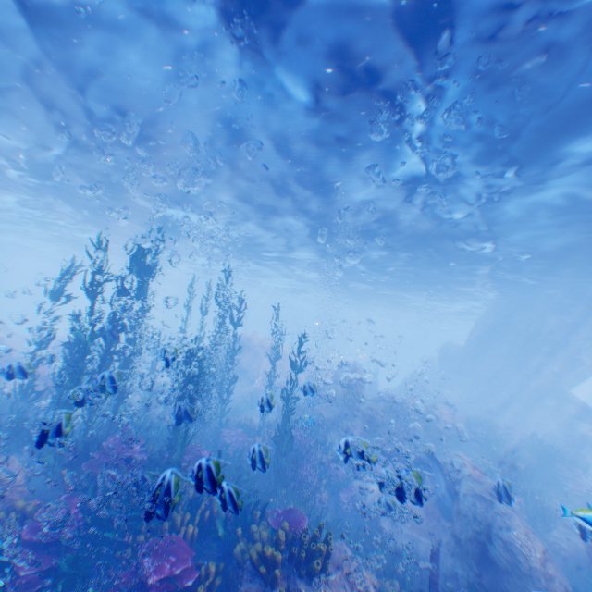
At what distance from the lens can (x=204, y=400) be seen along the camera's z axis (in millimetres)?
14227

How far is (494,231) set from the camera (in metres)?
15.2

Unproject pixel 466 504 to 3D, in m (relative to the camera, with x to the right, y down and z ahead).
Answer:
(5.21, 6.36, 9.03)

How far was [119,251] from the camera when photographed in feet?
117

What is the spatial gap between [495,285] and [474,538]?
69.7 ft

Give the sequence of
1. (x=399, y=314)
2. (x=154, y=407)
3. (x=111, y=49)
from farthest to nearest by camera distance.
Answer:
(x=399, y=314), (x=154, y=407), (x=111, y=49)

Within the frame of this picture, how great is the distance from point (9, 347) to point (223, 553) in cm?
2280

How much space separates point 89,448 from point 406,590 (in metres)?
9.75

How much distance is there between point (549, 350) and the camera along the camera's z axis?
23750 mm

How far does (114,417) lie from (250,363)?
16094mm

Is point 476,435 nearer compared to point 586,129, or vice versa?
point 586,129

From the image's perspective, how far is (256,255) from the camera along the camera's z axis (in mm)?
27438

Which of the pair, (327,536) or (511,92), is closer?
(327,536)

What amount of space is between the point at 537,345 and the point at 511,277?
7.05 meters

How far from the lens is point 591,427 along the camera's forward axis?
21812mm

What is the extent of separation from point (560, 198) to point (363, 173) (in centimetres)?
769

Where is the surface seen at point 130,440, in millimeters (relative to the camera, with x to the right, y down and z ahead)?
(-4802, 4211, 8609)

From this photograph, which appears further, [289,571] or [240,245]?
[240,245]

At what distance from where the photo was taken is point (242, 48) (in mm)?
7551

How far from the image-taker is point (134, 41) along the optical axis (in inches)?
308

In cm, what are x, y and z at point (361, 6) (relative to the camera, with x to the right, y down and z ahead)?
(137, -607, 621)

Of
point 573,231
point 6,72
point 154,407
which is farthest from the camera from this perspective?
point 154,407

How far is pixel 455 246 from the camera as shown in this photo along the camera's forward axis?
17.9 metres
